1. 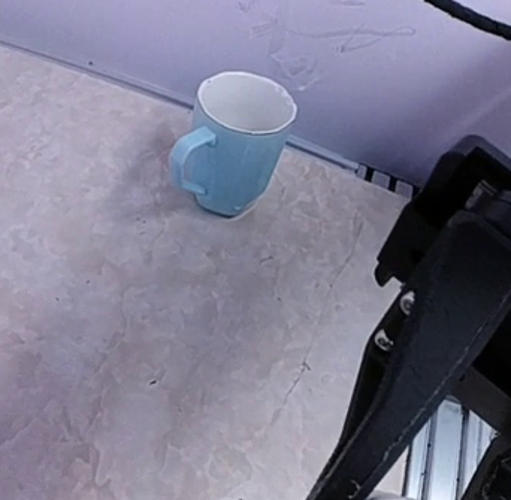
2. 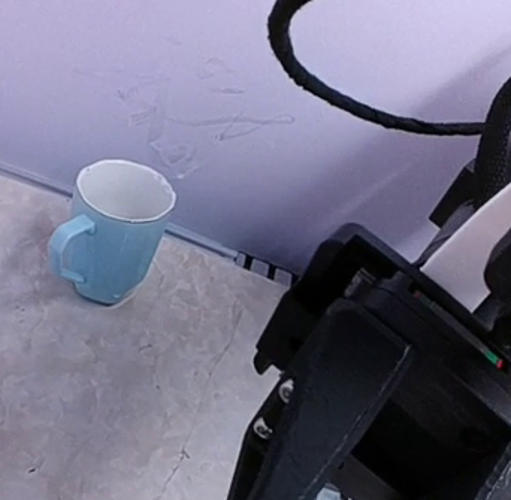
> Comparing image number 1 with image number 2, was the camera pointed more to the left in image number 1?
yes
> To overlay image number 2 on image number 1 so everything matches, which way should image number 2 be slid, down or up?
up
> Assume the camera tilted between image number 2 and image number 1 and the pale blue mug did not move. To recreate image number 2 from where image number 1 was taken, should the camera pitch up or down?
up
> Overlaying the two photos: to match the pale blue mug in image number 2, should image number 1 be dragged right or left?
left
